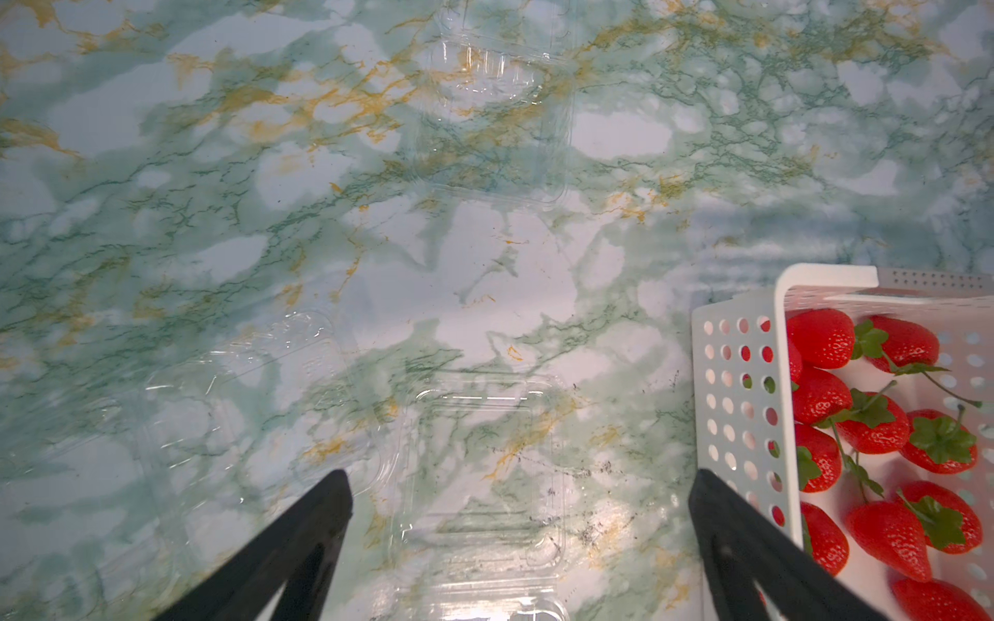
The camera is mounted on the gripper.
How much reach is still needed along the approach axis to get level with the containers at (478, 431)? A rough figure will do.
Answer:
About 10 centimeters.
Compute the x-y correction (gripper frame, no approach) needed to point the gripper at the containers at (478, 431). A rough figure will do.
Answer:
2 centimeters to the left, 9 centimeters down.
